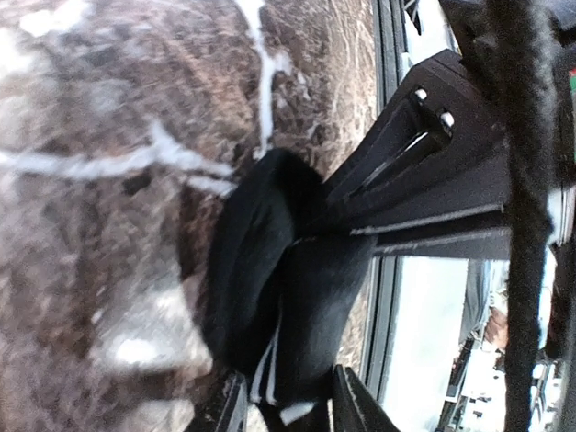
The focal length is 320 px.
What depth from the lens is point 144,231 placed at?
0.237ft

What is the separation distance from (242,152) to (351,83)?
93 mm

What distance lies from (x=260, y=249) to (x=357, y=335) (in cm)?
10.0

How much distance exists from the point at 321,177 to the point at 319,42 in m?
0.066

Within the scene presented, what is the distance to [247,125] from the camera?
0.326 ft

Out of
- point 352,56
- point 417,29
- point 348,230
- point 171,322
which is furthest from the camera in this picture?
point 417,29

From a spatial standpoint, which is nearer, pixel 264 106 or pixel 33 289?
pixel 33 289

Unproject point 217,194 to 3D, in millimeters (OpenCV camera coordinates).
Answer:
(-21, -6, 91)

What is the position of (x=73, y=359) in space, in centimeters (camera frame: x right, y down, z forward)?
(-4.9, 3.3, 5.6)

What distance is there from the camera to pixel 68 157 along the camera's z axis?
0.185ft

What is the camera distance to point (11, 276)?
4.6cm

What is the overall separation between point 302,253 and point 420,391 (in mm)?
328

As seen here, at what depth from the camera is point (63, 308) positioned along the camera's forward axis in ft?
0.181

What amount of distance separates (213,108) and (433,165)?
2.55 inches

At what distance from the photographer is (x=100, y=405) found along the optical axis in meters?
0.059

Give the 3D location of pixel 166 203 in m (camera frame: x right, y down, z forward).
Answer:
(-0.031, -0.003, 0.077)

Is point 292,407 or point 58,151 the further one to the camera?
point 292,407

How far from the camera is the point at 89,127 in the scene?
0.196ft

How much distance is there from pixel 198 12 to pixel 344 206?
0.258ft

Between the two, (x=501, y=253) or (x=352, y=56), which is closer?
(x=501, y=253)

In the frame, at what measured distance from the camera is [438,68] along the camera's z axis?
0.094m

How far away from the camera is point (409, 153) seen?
4.10 inches

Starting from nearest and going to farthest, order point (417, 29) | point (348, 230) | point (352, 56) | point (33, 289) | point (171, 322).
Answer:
point (33, 289) < point (171, 322) < point (348, 230) < point (352, 56) < point (417, 29)
